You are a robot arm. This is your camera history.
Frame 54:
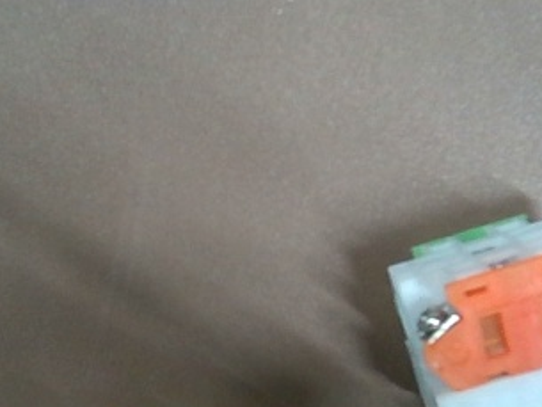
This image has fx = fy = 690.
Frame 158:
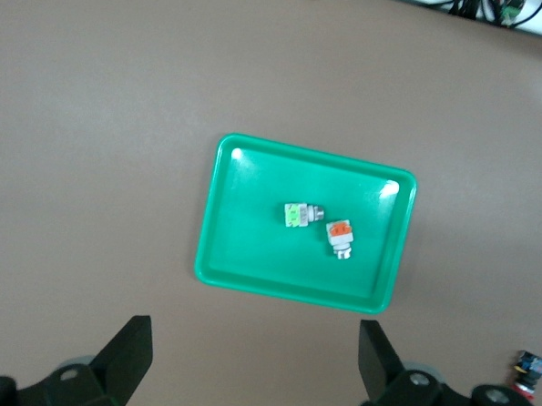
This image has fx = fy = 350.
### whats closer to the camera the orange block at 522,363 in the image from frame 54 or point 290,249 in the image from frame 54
That would be the orange block at 522,363 in the image from frame 54.

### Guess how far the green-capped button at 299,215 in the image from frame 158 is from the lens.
Estimated at 58 centimeters.

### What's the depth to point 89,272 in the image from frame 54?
The camera is 15 centimeters from point 89,272 in the image from frame 54.

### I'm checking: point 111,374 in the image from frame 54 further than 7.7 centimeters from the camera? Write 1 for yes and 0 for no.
1

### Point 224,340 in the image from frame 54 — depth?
Roughly 15 centimeters.

